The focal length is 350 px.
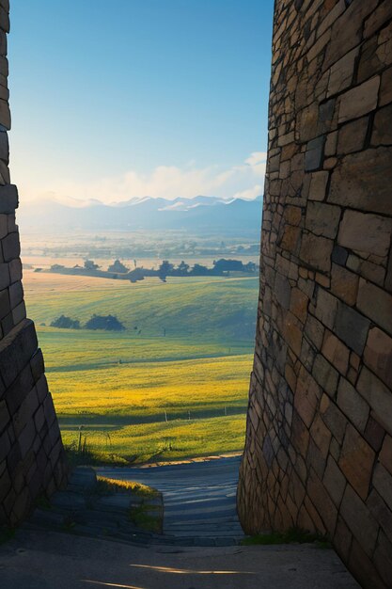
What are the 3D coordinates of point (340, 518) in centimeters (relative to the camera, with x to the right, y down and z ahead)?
(104, 160, 253)

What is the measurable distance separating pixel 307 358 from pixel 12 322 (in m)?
3.18

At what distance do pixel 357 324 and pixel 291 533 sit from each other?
2291 millimetres

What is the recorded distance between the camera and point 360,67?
7.53 feet

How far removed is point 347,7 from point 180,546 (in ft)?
17.7

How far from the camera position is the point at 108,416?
19.5m

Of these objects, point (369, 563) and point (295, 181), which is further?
point (295, 181)

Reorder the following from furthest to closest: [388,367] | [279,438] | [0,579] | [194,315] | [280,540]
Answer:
[194,315]
[279,438]
[280,540]
[0,579]
[388,367]

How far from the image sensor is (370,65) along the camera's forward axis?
217 centimetres

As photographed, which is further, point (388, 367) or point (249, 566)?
point (249, 566)

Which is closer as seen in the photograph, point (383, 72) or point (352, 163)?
point (383, 72)

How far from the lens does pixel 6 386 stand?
360 centimetres

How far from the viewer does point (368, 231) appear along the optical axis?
2186 millimetres

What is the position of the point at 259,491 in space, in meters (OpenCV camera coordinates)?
(0.86, 2.65, 4.75)

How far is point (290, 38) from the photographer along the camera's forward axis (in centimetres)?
388

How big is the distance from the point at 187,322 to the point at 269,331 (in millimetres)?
65302

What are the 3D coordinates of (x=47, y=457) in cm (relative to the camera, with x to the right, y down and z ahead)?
(-191, 210, 455)

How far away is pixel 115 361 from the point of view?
41875mm

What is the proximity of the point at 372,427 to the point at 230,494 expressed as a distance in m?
5.97

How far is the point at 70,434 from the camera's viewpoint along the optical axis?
15.7m

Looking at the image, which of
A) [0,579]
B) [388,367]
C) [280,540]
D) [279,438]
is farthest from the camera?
[279,438]

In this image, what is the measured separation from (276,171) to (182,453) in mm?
10656

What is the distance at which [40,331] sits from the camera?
57.1 meters
